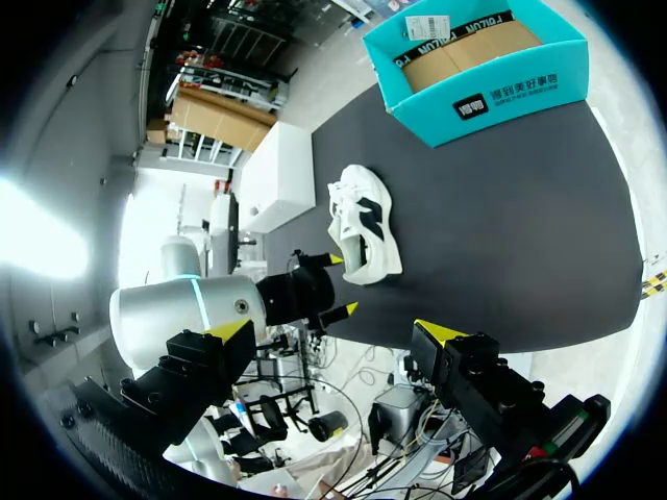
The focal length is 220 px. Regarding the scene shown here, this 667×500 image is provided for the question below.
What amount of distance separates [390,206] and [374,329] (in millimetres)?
288

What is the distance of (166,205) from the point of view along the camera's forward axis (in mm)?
3780

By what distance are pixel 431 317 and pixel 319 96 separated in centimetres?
271.7

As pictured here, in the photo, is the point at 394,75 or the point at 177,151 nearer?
the point at 394,75

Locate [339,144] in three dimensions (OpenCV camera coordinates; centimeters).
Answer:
(1.2, -31.0, 62.9)

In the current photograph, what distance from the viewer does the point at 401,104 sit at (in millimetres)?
277

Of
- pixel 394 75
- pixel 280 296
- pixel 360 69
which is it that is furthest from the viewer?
pixel 360 69

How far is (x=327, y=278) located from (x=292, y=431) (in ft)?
10.193

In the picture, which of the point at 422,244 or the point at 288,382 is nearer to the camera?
the point at 422,244

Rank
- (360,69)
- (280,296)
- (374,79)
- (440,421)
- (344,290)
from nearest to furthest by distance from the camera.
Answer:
(280,296) < (344,290) < (440,421) < (374,79) < (360,69)

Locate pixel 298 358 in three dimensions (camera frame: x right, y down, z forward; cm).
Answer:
(-35.6, 110.3, 192.6)

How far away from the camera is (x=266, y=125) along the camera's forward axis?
124.91 inches

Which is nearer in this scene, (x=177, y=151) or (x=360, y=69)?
(x=360, y=69)

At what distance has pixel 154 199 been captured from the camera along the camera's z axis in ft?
11.816

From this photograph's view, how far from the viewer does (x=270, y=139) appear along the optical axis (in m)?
0.694

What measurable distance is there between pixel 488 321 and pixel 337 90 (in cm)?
249.7

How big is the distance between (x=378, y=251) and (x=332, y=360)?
5.366 ft

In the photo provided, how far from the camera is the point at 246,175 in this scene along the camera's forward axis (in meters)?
0.878

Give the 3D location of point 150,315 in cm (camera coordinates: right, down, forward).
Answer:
(-18.2, 6.9, 15.3)

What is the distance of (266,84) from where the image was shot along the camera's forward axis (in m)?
2.858

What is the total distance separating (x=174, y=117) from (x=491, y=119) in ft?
13.499

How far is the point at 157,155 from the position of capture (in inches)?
144.61

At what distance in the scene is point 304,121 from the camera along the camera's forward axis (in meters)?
2.422
